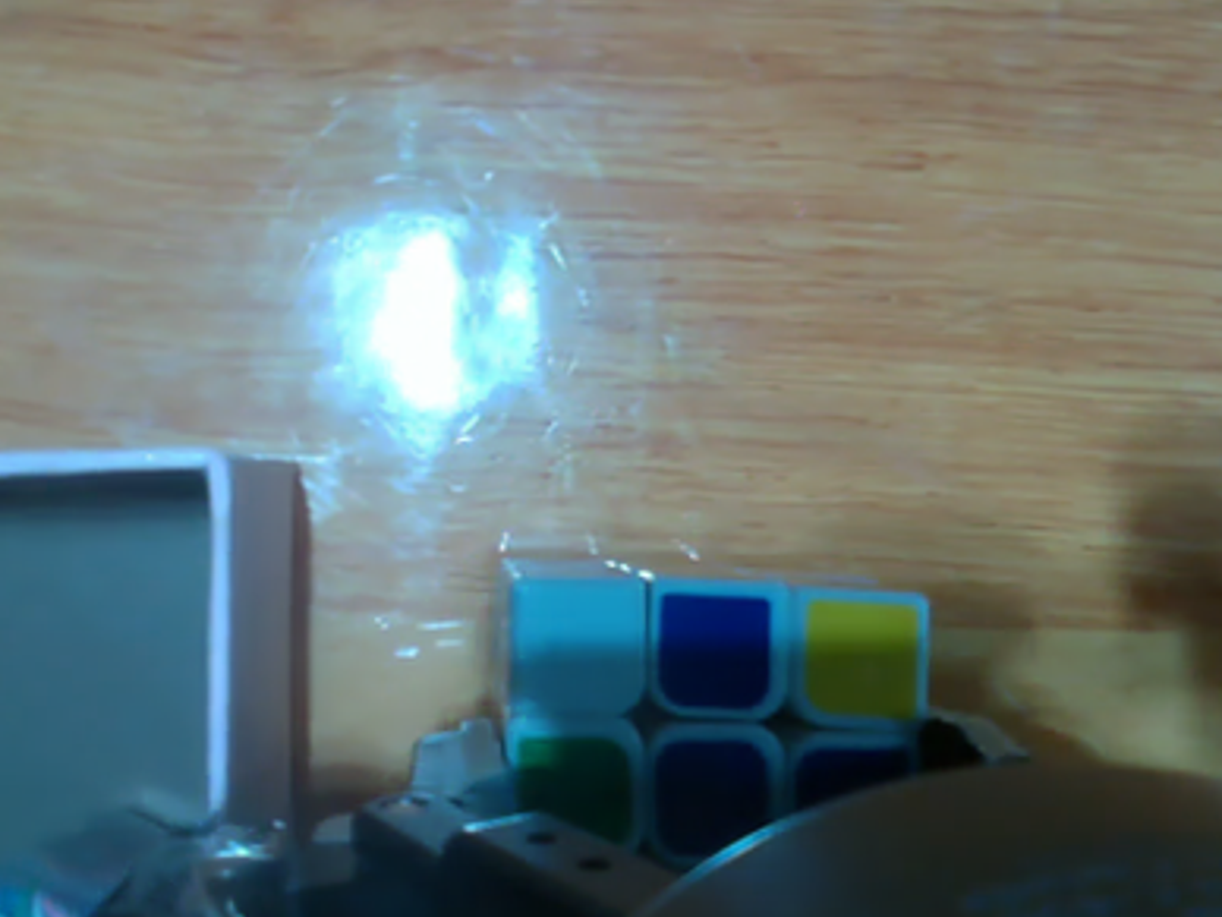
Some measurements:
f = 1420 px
The puzzle cube @ [722, 641]: how wide? No need to be exact.
=> I'd say 19 mm.
How far from the camera would you say the puzzle cube @ [722, 641] is? No need to be exact.
=> 189 mm from the camera.
